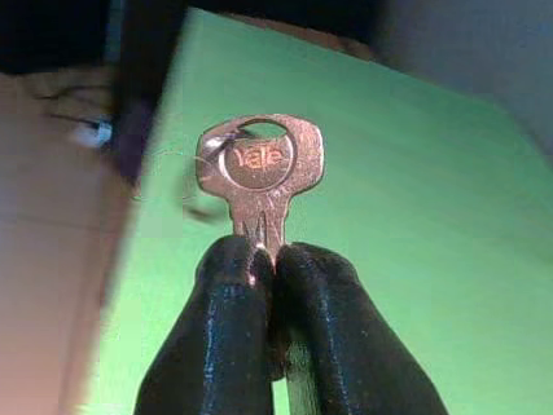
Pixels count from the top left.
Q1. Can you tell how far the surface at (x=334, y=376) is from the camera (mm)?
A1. 63

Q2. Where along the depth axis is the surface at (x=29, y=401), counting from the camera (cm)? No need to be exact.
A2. 74

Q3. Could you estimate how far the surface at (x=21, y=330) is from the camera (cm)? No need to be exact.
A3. 80

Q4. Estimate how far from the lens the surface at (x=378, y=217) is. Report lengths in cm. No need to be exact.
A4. 44

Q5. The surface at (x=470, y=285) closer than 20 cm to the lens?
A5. No.

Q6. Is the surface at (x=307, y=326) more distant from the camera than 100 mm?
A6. No.

